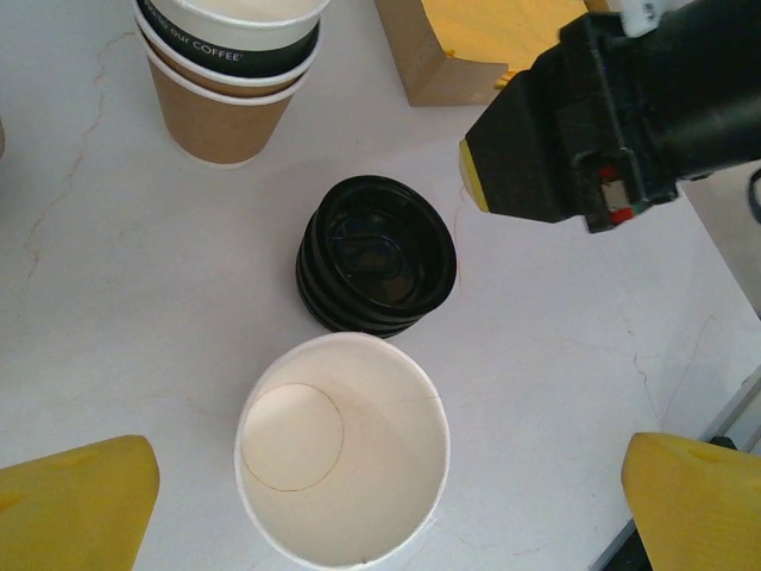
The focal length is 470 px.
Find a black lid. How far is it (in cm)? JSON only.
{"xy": [376, 264], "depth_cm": 29.6}
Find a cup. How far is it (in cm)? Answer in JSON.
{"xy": [341, 439], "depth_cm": 28.7}
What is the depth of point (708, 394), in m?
0.426
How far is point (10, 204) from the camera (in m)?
0.252
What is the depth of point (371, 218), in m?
0.291
